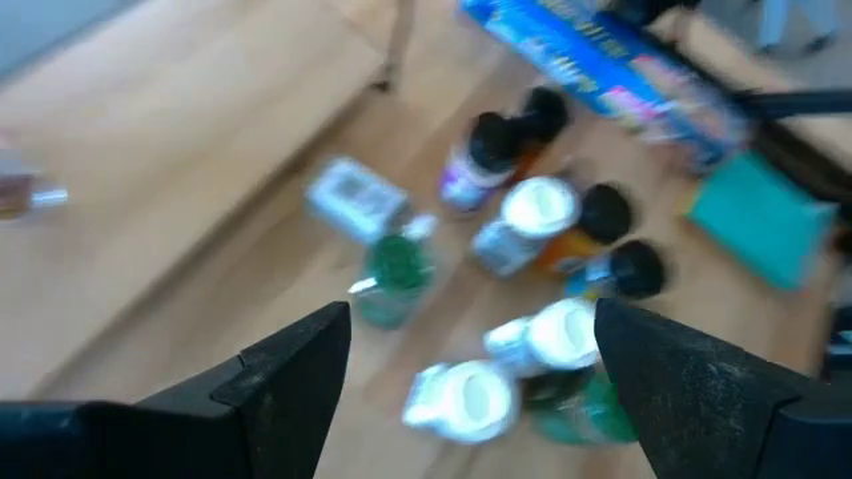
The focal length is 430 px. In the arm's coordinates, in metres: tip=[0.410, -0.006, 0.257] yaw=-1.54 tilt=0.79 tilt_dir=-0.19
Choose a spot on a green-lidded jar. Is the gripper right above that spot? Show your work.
Green-lidded jar: pixel (394, 281)
Spot straight below the gripper: (372, 398)
Offset right in the picture ~ 0.001 m
Offset up in the picture ~ 0.061 m
Picture right, in the arm's axes = (cos(yaw), sin(yaw)) = (cos(-1.54), sin(-1.54)) = (0.031, -1.000)
Picture up, in the arm's axes = (-sin(yaw), cos(yaw)) = (1.000, 0.031)
Move = offset right * picture right + offset up * picture up = 0.001 * (0.031, -1.000) + 0.061 * (1.000, 0.031) = (0.061, 0.001) m
New position = tip + move = (0.410, -0.006) + (0.061, 0.001) = (0.471, -0.005) m
Distance to move = sqrt(0.061**2 + 0.001**2) = 0.061 m
Lined up (within 0.02 m)? 0.061 >= 0.02, so no
